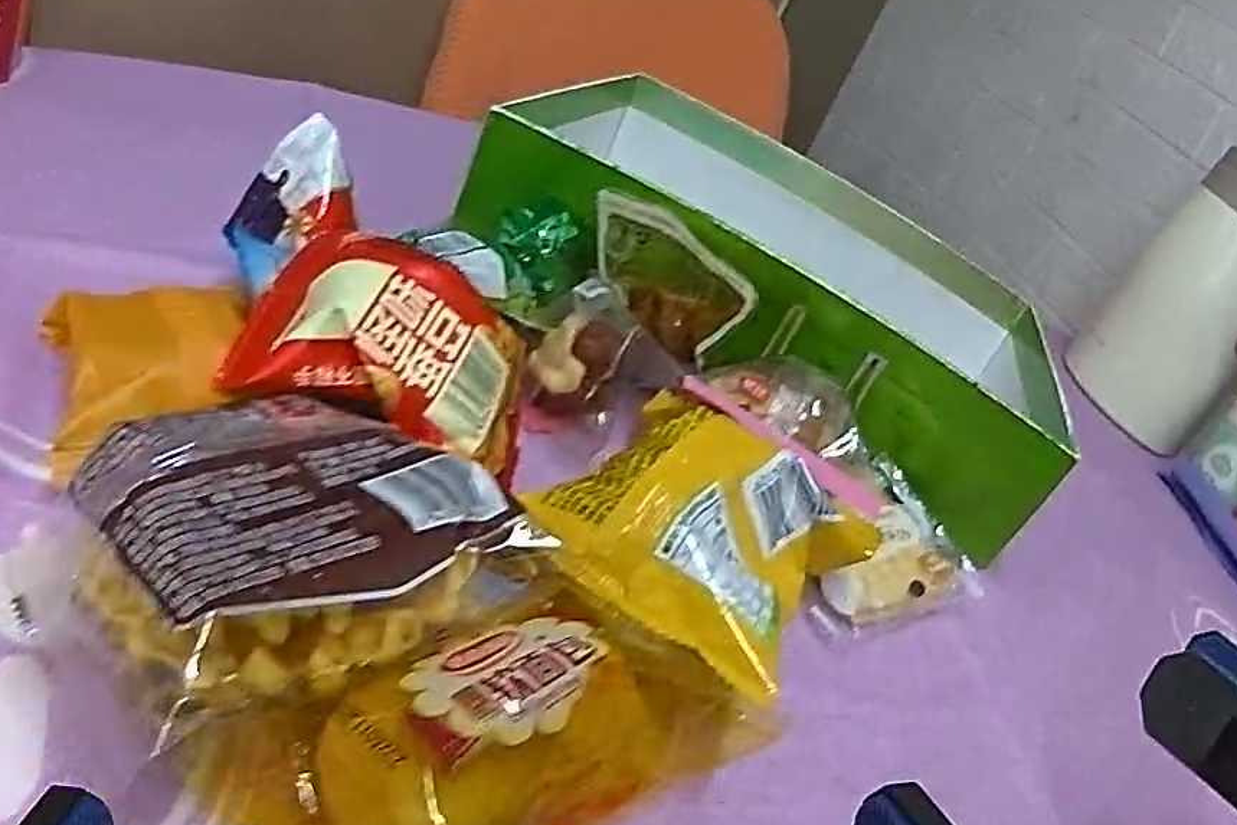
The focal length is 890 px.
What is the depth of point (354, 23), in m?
0.75
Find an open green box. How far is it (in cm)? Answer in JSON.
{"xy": [858, 333], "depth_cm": 31.0}
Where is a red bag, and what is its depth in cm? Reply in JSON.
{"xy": [390, 354], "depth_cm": 22.8}
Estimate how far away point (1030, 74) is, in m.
0.76
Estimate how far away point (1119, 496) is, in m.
0.48
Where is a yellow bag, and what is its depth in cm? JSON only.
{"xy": [700, 520], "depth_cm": 22.5}
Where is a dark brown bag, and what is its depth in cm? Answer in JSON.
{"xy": [282, 513], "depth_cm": 16.6}
